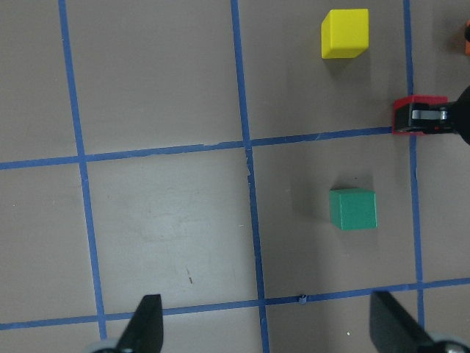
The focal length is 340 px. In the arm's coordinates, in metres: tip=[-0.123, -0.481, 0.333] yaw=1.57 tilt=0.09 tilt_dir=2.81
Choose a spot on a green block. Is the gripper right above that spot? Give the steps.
Green block: pixel (353, 211)
Going straight down, the gripper lands at: (241, 209)
Offset right in the picture: about 0.147 m
Offset up in the picture: about 0.001 m
Picture right, in the arm's axes = (cos(yaw), sin(yaw)) = (cos(1.57), sin(1.57)) = (0.001, 1.000)
Picture up, in the arm's axes = (-sin(yaw), cos(yaw)) = (-1.000, 0.001)
Move = offset right * picture right + offset up * picture up = 0.147 * (0.001, 1.000) + 0.001 * (-1.000, 0.001) = (-0.001, 0.147) m
Goal = tip + move = (-0.123, -0.481) + (-0.001, 0.147) = (-0.124, -0.334) m
Distance to move = sqrt((-0.001)^2 + 0.147^2) = 0.147 m
Lined up (within 0.02 m)? 0.147 >= 0.02, so no
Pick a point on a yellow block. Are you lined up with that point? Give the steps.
Yellow block: pixel (345, 27)
Going straight down, the gripper lands at: (241, 209)
Offset right in the picture: about 0.134 m
Offset up in the picture: about 0.236 m
Picture right, in the arm's axes = (cos(yaw), sin(yaw)) = (cos(1.57), sin(1.57)) = (0.001, 1.000)
Picture up, in the arm's axes = (-sin(yaw), cos(yaw)) = (-1.000, 0.001)
Move = offset right * picture right + offset up * picture up = 0.134 * (0.001, 1.000) + 0.236 * (-1.000, 0.001) = (-0.236, 0.134) m
Goal = tip + move = (-0.123, -0.481) + (-0.236, 0.134) = (-0.359, -0.347) m
Distance to move = sqrt((-0.236)^2 + 0.134^2) = 0.271 m
Lined up (within 0.02 m)? 0.271 >= 0.02, so no
